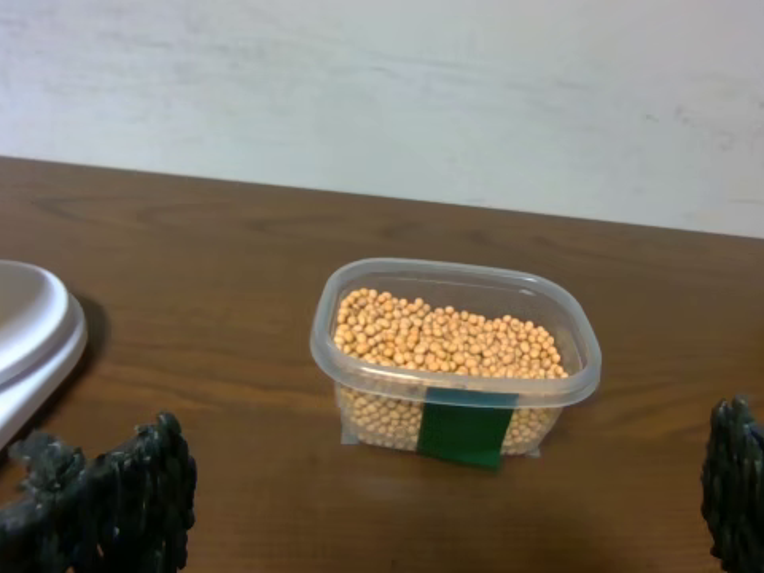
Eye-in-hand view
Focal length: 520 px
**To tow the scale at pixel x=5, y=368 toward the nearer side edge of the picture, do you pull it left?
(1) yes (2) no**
1

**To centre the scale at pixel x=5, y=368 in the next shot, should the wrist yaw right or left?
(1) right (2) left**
2

